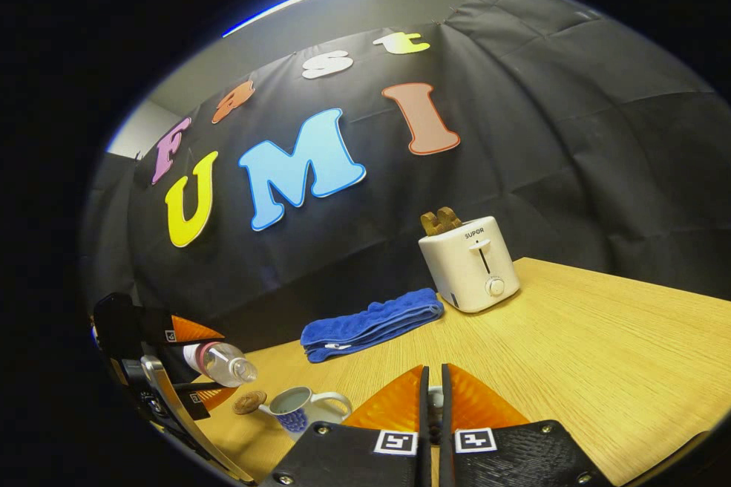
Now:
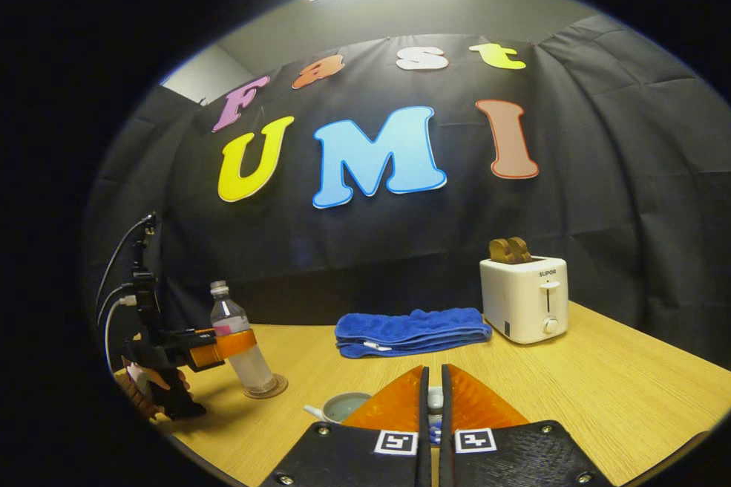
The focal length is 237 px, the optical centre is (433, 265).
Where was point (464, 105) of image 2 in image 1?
[372, 96]
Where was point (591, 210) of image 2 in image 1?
[522, 165]
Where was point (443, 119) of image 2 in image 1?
[353, 116]
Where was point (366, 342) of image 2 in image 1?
[327, 344]
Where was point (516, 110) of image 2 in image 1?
[425, 89]
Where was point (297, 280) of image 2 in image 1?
[261, 303]
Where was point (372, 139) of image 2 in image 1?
[290, 152]
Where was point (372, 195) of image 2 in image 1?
[301, 205]
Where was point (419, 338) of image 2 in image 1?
[373, 329]
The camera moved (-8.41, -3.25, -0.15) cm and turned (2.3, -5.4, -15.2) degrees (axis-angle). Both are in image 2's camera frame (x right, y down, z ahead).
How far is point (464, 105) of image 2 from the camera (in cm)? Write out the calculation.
Match in image 1: (372, 96)
Lens distortion: too large to triangulate
Depth by eye ~ 59.8 cm
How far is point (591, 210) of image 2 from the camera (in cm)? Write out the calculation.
Match in image 1: (522, 165)
Lens distortion: too large to triangulate
Depth by eye ~ 57.5 cm
